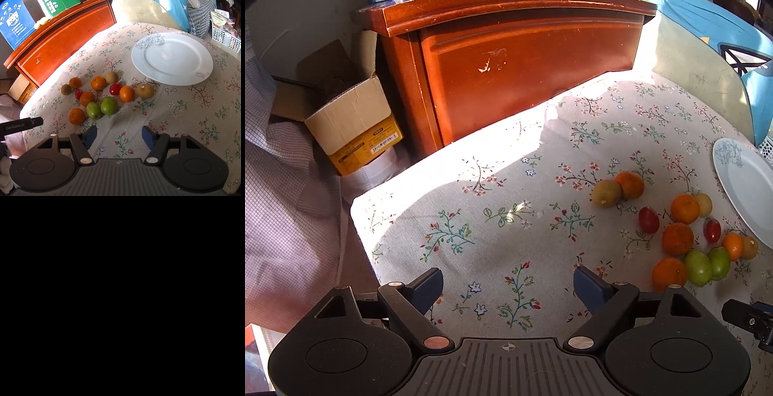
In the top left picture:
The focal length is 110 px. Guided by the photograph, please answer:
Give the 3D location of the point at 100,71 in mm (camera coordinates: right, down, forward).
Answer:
(-48, -78, 282)

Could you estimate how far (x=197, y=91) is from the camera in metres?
0.18

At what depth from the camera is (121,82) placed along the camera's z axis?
0.24m

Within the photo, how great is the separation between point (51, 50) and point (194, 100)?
44.4cm

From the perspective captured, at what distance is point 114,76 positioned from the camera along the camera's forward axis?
0.23m

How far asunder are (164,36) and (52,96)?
37.0cm

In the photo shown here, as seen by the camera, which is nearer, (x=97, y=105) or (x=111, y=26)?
(x=97, y=105)

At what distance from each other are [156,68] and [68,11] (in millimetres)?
346

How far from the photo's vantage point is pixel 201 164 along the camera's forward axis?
0.142 feet

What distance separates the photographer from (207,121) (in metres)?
0.15

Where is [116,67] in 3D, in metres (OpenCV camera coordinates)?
(-0.006, -0.084, 0.269)

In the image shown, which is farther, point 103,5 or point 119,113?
point 103,5

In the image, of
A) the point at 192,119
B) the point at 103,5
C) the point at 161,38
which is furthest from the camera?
the point at 103,5

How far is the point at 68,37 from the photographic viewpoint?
1.100 ft

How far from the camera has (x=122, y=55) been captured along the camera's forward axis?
0.940 feet

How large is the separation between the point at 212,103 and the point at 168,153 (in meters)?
0.13

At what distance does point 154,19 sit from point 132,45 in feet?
0.54

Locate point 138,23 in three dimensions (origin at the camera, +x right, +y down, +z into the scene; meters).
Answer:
(0.078, -0.304, 0.360)

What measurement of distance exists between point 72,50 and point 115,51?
19.3 cm

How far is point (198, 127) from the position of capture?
14.6 centimetres

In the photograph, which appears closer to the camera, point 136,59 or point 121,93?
point 121,93

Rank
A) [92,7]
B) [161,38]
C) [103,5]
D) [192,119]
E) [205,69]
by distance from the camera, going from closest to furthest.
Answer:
[192,119], [205,69], [161,38], [92,7], [103,5]

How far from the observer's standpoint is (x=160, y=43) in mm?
267
